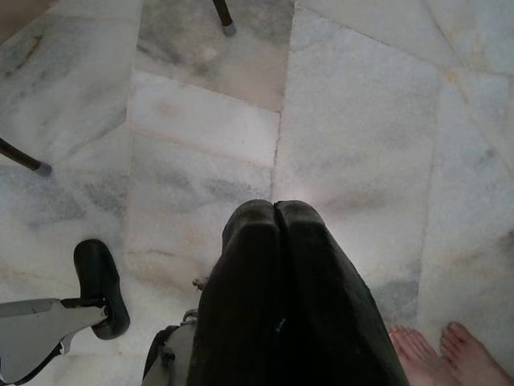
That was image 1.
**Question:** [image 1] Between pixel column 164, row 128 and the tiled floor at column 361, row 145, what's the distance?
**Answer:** A straight line from pixel column 164, row 128 to the tiled floor at column 361, row 145 would be 39.6 cm long.

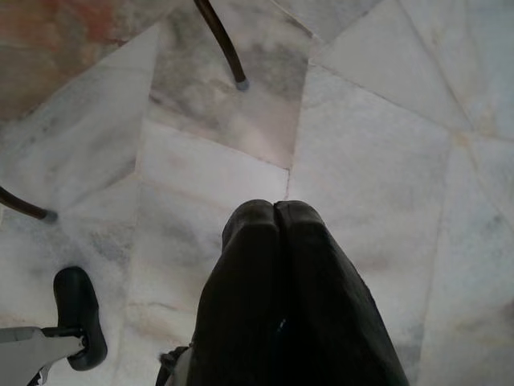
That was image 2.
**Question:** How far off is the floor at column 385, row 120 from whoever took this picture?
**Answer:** The camera is separated from the floor at column 385, row 120 by 67.0 cm.

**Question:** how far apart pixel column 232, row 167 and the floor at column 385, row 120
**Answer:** The real-world distance between pixel column 232, row 167 and the floor at column 385, row 120 is approximately 32.8 cm.

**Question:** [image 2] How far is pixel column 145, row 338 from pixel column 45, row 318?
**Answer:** The Euclidean distance from pixel column 145, row 338 to pixel column 45, row 318 measures 19.3 cm.

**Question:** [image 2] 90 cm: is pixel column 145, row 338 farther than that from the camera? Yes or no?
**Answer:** no

